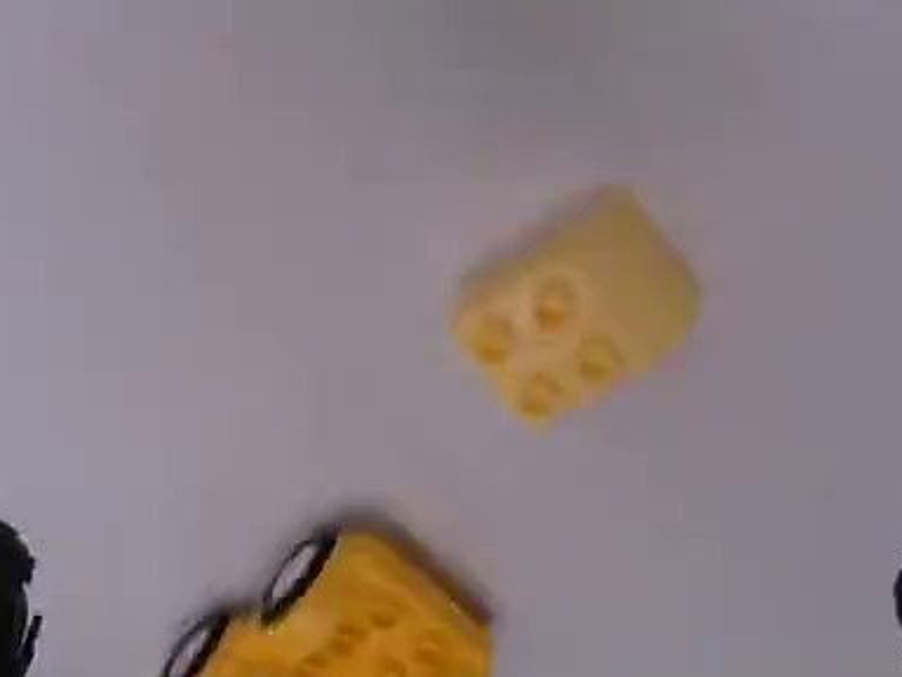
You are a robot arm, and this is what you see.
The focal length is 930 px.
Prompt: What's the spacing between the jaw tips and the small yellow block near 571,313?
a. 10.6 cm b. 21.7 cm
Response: a

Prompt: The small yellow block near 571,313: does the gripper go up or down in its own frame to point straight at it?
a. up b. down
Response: b

